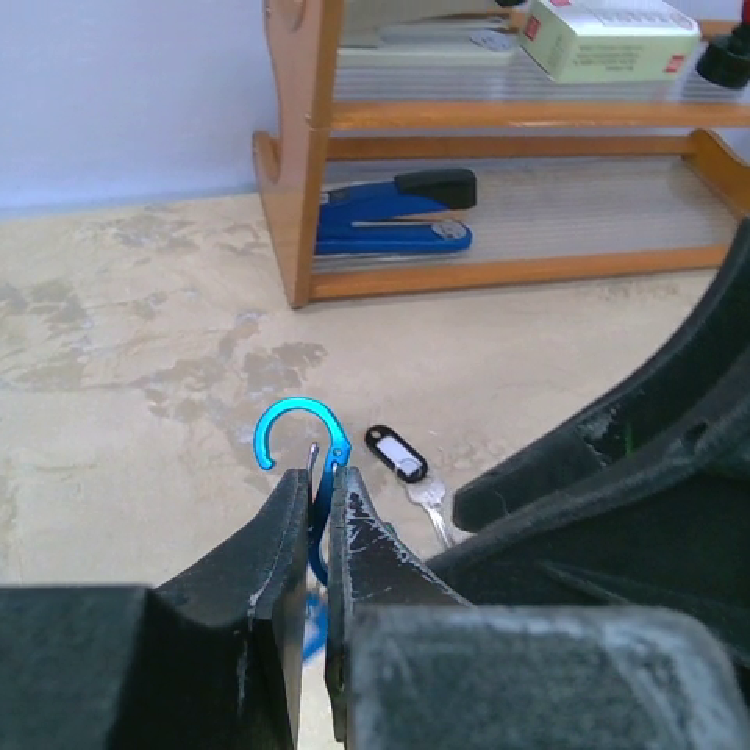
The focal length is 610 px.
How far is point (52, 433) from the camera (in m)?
0.369
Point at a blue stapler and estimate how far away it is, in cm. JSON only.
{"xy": [366, 219], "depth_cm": 47.9}
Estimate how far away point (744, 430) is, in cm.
10.2
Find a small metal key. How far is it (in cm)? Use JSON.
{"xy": [428, 492], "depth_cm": 38.1}
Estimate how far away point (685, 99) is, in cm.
42.7
